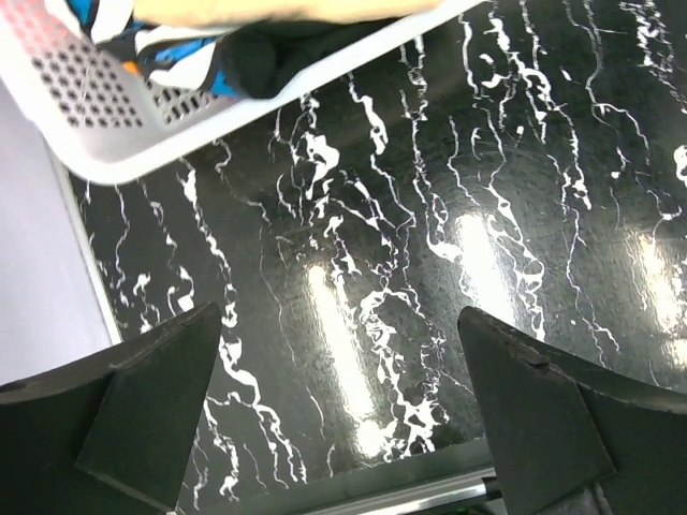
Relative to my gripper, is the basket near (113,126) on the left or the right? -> left
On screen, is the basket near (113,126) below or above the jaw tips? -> above
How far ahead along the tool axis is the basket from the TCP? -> 0.207 metres
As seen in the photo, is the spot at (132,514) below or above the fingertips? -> below
